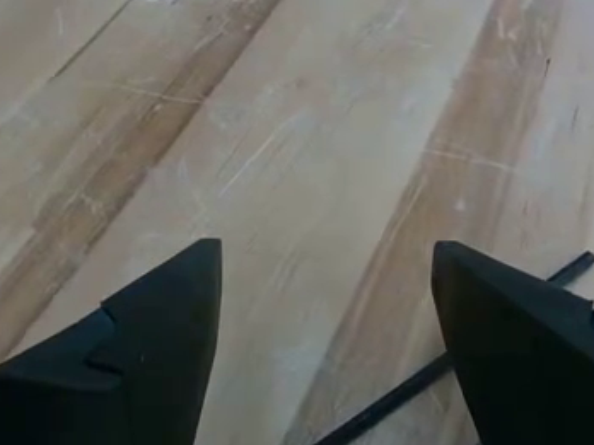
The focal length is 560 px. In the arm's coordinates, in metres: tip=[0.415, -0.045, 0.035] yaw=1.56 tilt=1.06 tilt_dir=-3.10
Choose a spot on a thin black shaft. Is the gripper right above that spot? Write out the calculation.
Thin black shaft: pixel (345, 435)
Where the gripper would land: (331, 323)
Error right in the image ≈ 0.001 m
Error up in the image ≈ -0.024 m
Image right, in the arm's axes = (cos(yaw), sin(yaw)) = (cos(1.56), sin(1.56)) = (0.011, 1.000)
Image up, in the arm's axes = (-sin(yaw), cos(yaw)) = (-1.000, 0.011)
Move = error right * image right + error up * image up = 0.001 * (0.011, 1.000) + (-0.024) * (-1.000, 0.011) = (0.024, 0.001) m
Target = tip + move = (0.415, -0.045) + (0.024, 0.001) = (0.439, -0.044) m
Length of the move = sqrt(0.024^2 + 0.001^2) = 0.024 m
Lined up (within 0.02 m)? 0.024 >= 0.02, so no
